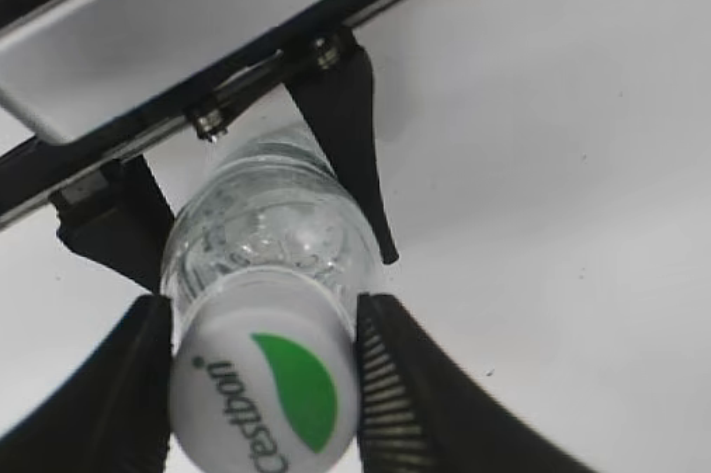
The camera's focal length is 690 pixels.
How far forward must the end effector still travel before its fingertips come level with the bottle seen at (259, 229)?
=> approx. 1.7 inches
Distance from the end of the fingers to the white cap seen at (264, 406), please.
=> approx. 0.7 inches
